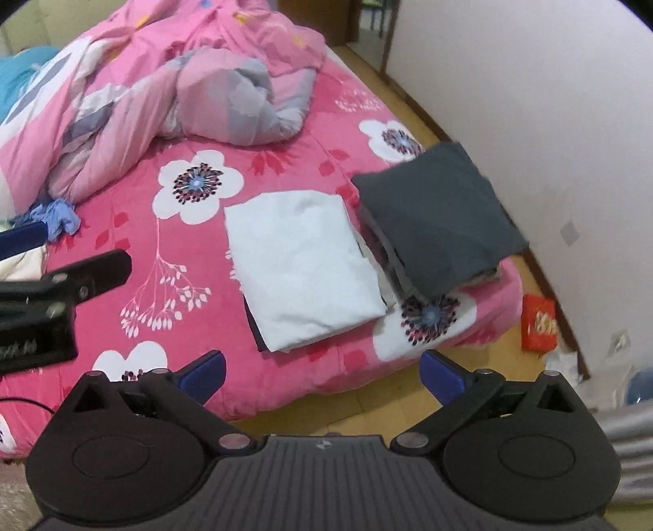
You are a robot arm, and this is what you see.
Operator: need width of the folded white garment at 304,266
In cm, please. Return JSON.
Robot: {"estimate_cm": 21.0}
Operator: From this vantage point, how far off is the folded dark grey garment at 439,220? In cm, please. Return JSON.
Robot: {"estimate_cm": 46.0}
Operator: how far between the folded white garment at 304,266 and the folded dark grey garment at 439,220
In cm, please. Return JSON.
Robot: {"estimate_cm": 23.3}
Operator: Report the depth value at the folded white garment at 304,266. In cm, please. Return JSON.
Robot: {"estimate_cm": 48.4}
